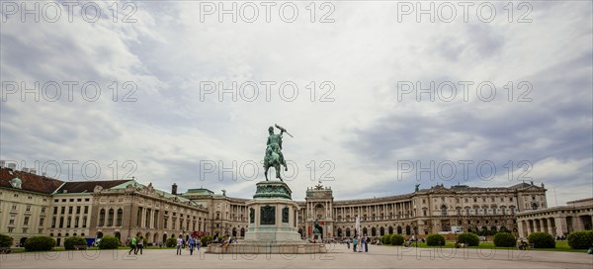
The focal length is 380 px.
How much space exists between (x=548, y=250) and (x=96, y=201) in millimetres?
79747

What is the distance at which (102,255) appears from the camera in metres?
31.5

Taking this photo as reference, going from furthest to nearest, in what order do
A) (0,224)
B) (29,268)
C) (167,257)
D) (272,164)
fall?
(0,224), (272,164), (167,257), (29,268)

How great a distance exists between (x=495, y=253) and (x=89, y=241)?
2776 inches

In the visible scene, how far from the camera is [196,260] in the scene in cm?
2458

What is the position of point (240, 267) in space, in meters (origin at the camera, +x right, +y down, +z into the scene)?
(-2.69, 6.41, 18.12)

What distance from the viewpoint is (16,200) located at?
7288 cm

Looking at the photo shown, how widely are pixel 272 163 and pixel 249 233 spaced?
6813mm

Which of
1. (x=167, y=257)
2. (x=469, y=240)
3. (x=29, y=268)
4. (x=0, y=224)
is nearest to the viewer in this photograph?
(x=29, y=268)

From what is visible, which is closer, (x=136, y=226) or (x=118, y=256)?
(x=118, y=256)

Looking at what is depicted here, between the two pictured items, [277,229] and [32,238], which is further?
[32,238]

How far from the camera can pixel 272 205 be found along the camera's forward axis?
3356 centimetres

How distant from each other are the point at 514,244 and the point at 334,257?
31910mm

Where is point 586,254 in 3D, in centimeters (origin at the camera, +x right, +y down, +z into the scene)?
(2294, 950, 2972)

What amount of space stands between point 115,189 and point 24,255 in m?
51.0

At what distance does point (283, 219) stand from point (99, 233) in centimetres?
6006

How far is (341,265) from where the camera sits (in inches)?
797

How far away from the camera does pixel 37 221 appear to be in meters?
77.9

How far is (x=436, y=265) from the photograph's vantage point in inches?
797

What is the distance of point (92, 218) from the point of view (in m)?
78.8

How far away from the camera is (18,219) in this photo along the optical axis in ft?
239

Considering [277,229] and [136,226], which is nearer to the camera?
[277,229]

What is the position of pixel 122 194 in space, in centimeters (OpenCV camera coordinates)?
(-3639, 1247, 7838)
